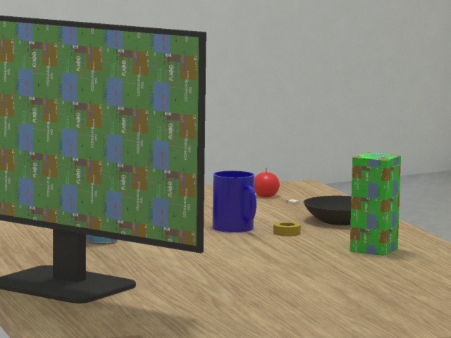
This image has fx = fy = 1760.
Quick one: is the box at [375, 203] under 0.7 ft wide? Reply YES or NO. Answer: YES
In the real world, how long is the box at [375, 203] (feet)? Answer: Roughly 0.6 ft
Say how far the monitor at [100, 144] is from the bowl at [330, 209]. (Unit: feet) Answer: Roughly 2.5 ft
